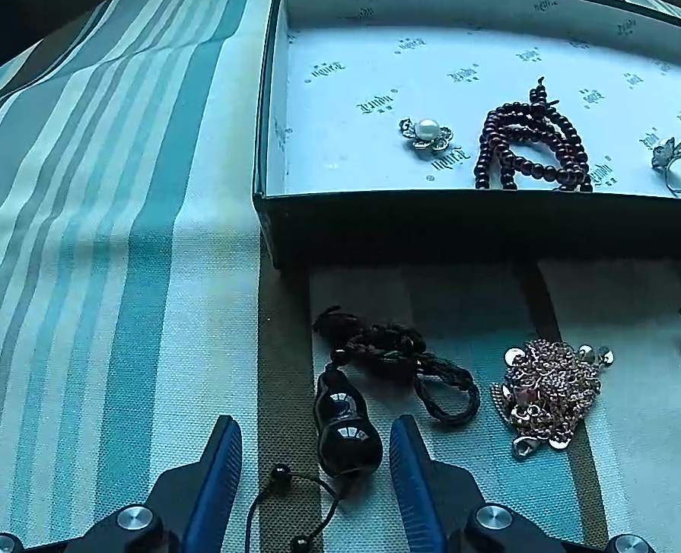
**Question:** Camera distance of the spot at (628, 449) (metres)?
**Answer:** 0.119 metres

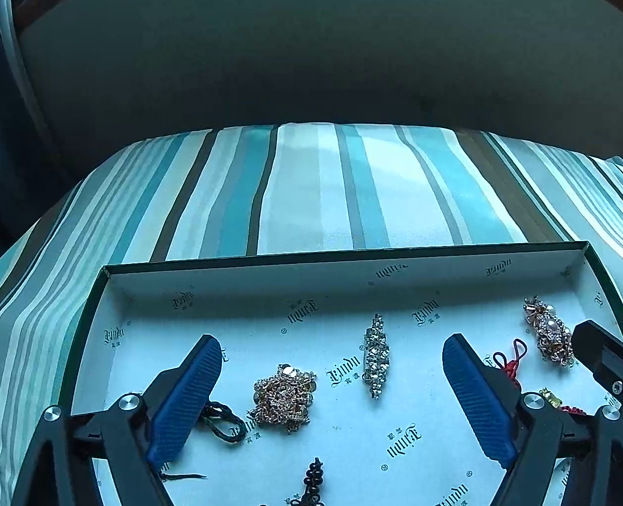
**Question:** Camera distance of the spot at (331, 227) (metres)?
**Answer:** 0.219 metres

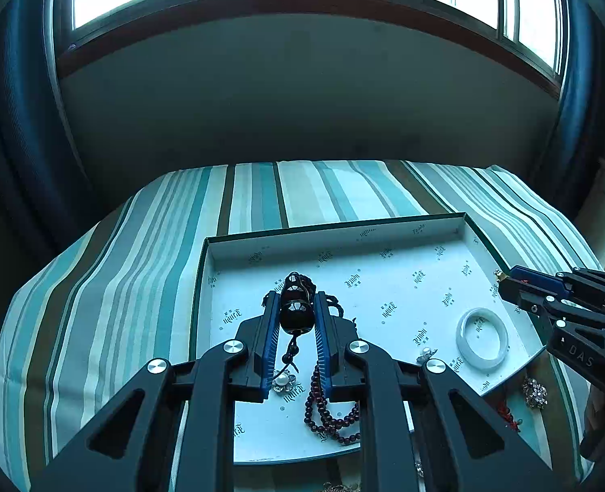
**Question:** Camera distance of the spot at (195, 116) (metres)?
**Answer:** 0.557 metres

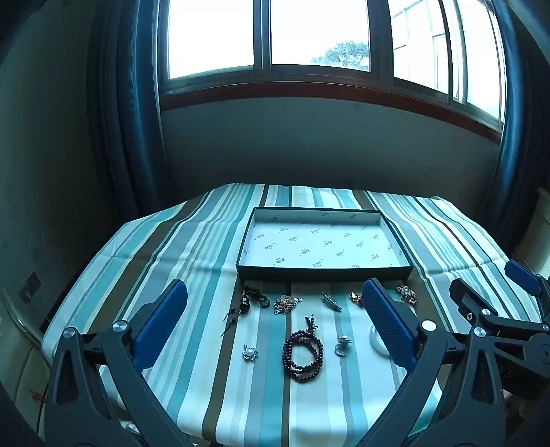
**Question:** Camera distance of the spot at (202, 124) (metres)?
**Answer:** 0.864 metres

